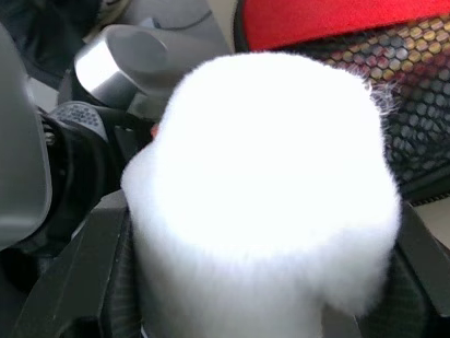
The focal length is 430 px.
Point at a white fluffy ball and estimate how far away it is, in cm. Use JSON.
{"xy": [270, 211], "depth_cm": 6.8}
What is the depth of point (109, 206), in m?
0.08
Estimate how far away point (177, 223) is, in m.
0.07
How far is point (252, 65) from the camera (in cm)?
8.0
